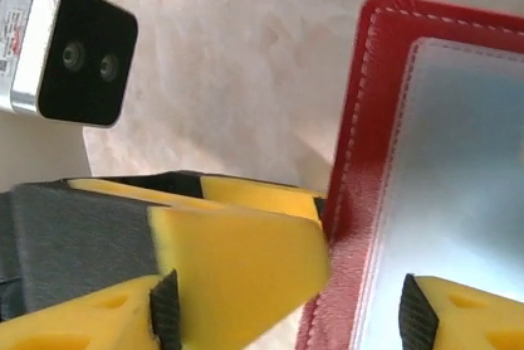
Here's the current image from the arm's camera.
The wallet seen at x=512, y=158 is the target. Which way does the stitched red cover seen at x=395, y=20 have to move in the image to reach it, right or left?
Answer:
right
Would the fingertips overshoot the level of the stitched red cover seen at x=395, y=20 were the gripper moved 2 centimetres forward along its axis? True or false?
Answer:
false
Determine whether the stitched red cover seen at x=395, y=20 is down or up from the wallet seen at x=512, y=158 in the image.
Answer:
up
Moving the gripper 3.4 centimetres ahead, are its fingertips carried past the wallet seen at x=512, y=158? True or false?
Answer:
true
